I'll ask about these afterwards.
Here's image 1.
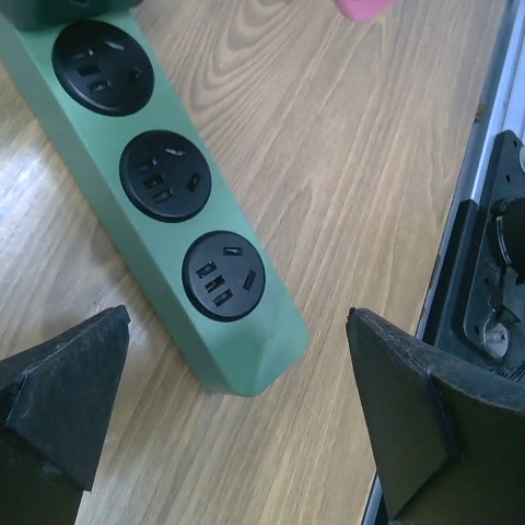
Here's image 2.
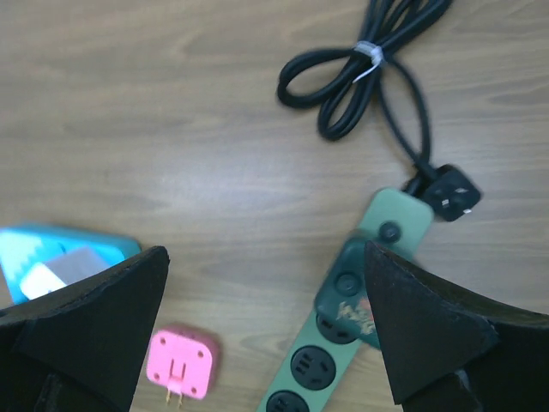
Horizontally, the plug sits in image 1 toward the left.
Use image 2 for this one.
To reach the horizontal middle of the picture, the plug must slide left.
